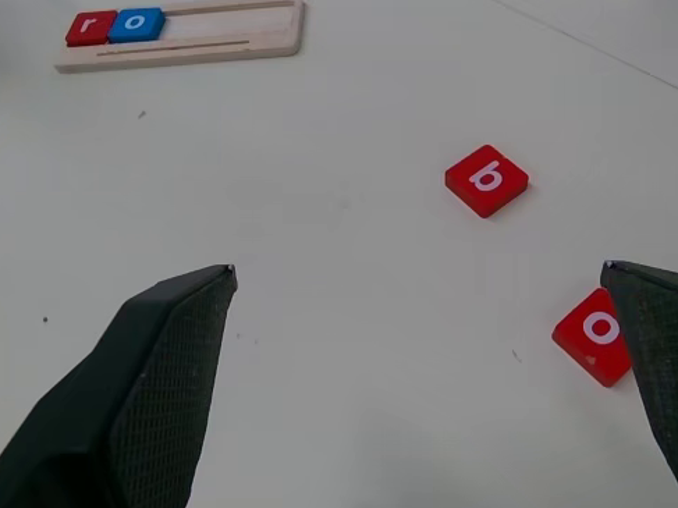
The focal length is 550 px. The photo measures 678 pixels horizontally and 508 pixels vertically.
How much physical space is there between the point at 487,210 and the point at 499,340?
67mm

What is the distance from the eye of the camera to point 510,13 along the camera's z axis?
34.9 cm

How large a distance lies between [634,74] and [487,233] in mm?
147

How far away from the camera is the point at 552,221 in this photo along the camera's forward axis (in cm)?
26.0

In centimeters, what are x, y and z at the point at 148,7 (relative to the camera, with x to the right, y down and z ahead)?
(-13.9, -18.0, 39.6)

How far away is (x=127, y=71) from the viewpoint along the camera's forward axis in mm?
362

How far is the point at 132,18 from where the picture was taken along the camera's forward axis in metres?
0.38

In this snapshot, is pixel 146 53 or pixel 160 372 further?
pixel 146 53

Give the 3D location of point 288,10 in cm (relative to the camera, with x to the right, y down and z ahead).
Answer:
(-3.5, -17.0, 37.4)

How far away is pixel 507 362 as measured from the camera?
0.740 feet

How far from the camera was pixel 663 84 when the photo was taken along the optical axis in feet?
0.99

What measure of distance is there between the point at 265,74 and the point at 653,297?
30.1 centimetres

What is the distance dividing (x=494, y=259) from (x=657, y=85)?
157 millimetres

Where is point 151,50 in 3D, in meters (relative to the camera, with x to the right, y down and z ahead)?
(-0.126, -0.137, 0.366)

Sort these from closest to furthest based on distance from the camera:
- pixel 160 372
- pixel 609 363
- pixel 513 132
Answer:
pixel 160 372, pixel 609 363, pixel 513 132

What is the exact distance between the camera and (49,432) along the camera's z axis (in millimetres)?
60

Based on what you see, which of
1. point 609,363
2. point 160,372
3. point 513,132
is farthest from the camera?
point 513,132

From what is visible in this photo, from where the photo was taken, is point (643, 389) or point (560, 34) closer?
point (643, 389)

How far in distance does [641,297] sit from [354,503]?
0.454ft

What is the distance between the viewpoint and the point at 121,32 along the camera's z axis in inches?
14.72

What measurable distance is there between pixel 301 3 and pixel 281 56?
0.05m

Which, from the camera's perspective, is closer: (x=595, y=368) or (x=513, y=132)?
(x=595, y=368)

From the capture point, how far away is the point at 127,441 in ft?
0.21
